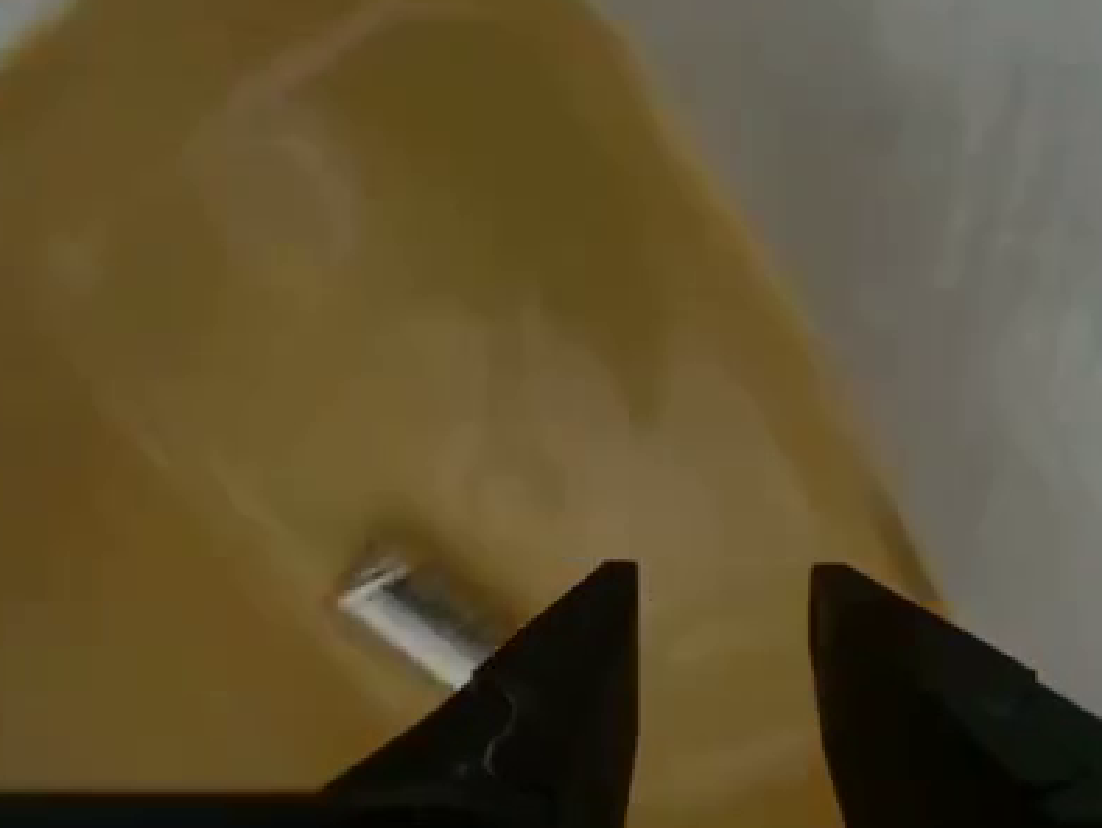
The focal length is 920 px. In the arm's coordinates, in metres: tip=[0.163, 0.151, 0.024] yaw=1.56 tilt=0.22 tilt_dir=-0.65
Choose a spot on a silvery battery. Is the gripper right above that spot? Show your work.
Silvery battery: pixel (412, 619)
Spot straight below the gripper: (734, 471)
Gap right in the picture ~ -0.051 m
Gap up in the picture ~ -0.031 m
Picture right, in the arm's axes = (cos(yaw), sin(yaw)) = (cos(1.56), sin(1.56)) = (0.011, 1.000)
Picture up, in the arm's axes = (-sin(yaw), cos(yaw)) = (-1.000, 0.011)
Move = gap right * picture right + gap up * picture up = -0.051 * (0.011, 1.000) + (-0.031) * (-1.000, 0.011) = (0.030, -0.051) m
Target = tip + move = (0.163, 0.151) + (0.030, -0.051) = (0.193, 0.100) m
Distance to move = sqrt(0.030**2 + (-0.051)**2) = 0.059 m
Lined up (within 0.02 m)? 0.059 >= 0.02, so no
